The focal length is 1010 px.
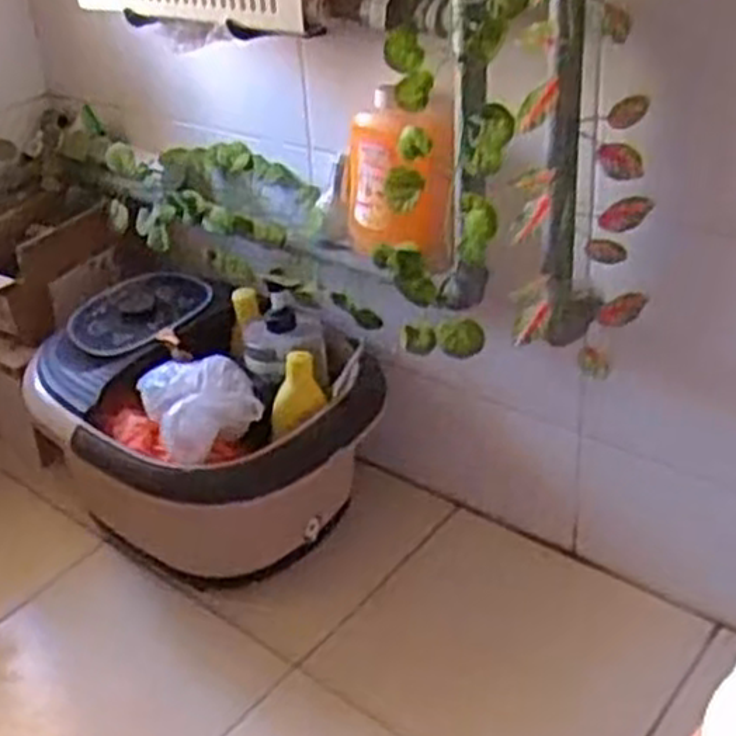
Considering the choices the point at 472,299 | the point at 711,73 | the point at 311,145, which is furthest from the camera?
the point at 311,145

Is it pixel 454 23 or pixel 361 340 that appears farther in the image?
pixel 361 340

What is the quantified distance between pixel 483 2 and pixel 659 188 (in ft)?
0.695

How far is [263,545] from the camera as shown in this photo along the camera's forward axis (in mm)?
1147

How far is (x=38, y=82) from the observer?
4.738 ft

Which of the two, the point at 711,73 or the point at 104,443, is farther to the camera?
the point at 104,443

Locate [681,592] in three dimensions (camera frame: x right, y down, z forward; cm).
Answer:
(30.9, 22.2, 110.1)

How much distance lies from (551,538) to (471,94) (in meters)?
0.531

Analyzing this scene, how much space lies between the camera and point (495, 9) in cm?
82.3

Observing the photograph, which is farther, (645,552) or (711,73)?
(645,552)

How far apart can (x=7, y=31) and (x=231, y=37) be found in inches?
22.36

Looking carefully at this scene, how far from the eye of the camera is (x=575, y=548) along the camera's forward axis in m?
1.153

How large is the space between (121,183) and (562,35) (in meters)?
0.678

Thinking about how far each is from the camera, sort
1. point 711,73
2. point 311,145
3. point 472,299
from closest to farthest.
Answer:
1. point 711,73
2. point 472,299
3. point 311,145

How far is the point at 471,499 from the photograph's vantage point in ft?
3.983

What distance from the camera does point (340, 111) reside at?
3.456ft

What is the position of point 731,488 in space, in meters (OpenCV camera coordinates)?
(0.331, 0.108, 1.016)

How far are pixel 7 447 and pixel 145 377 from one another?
0.417 meters

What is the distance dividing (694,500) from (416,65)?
19.53 inches

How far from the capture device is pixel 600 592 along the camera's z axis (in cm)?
113.4

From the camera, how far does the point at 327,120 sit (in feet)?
3.509

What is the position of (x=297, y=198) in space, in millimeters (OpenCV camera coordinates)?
(-80, -190, 1125)

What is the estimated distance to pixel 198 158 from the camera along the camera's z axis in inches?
48.21
